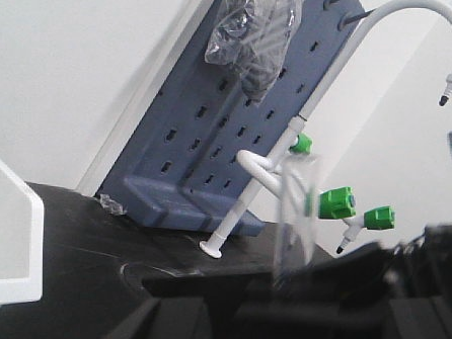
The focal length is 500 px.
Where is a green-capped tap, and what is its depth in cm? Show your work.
Pixel: (337, 201)
Edge pixels: (334, 189), (337, 218)
Size in pixels = sqrt((337 - 334)^2 + (218 - 189)^2) = 29 px
Real size: about 4.0 cm
Distance from the camera = focal length * real size / size in pixels = 500 * 4.0 / 29 = 69.0 cm
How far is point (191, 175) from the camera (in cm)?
91.6
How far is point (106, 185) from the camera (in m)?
0.770
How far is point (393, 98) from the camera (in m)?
1.425
